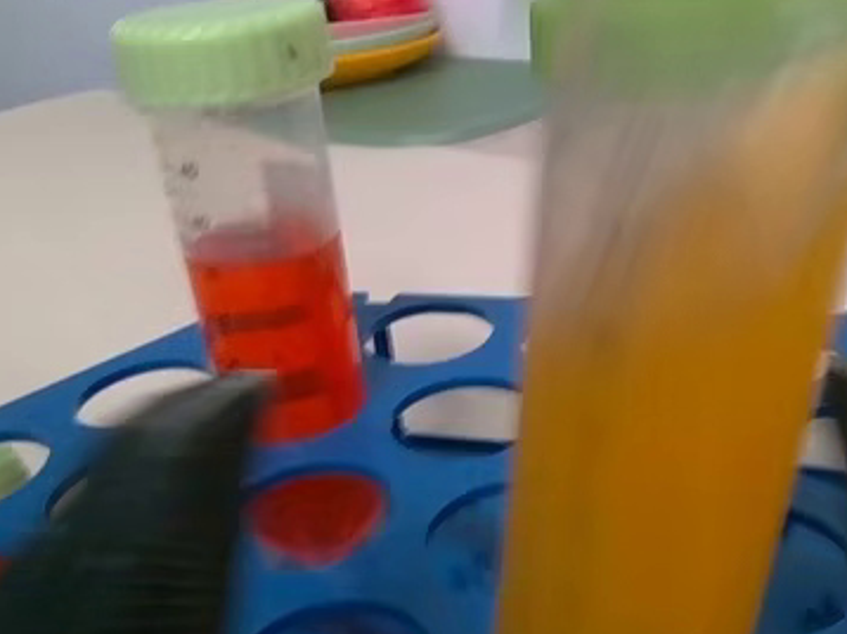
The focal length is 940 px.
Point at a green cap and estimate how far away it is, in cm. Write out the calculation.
Position in the image: (242, 48)
Opposite edges: (118, 69), (326, 37)
Apparent size = √((326 − 118)² + (69 − 37)²) = 210 px
Physical size ≈ 3.2 cm
Distance = focal length × physical size ÷ apparent size = 940 × 3.2 ÷ 210 = 14.3 cm
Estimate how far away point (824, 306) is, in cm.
7.5
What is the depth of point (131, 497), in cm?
7.4
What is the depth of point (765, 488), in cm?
8.1
